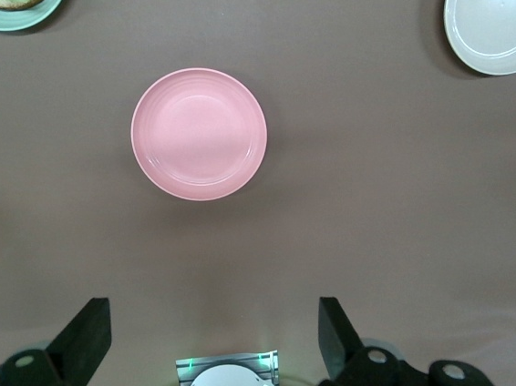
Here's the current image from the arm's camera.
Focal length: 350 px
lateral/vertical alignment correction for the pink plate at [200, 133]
0.048 meters to the left / 0.087 meters up
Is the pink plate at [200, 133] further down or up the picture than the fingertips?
up
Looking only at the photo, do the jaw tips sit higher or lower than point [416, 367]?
higher
